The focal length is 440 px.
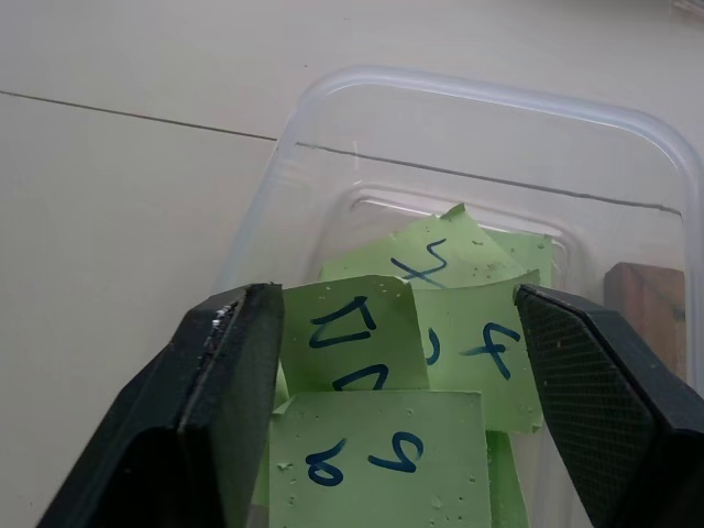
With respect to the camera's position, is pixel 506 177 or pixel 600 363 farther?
pixel 506 177

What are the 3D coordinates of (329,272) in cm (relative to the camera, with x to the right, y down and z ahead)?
(-0.9, 0.3, 16.7)

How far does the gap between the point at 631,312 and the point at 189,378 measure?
6.59 inches

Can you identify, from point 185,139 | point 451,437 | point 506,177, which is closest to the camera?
point 451,437

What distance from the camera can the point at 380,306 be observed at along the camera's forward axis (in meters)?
0.12

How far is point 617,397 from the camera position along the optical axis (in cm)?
6.3

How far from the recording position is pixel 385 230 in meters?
0.18

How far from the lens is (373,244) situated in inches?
6.68

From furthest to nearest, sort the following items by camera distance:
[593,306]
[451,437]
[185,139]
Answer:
[185,139]
[451,437]
[593,306]

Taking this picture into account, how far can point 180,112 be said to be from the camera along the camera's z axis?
22.1 cm

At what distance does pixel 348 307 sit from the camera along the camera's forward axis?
4.69 inches

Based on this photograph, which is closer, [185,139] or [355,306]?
[355,306]

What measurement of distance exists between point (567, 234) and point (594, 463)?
130 mm

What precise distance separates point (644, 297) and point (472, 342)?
0.08 meters

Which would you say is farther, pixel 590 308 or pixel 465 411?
pixel 465 411

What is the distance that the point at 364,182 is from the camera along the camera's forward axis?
0.639ft

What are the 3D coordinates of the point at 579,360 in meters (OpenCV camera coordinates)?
(0.039, 0.016, 0.073)

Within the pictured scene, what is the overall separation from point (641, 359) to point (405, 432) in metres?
0.07

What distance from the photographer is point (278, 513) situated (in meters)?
0.12

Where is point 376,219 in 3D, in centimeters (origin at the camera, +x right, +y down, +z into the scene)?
(1.1, -2.0, 18.7)

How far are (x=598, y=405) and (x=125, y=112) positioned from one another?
0.24 m

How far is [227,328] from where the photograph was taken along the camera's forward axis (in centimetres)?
7.0

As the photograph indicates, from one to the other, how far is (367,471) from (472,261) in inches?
3.22
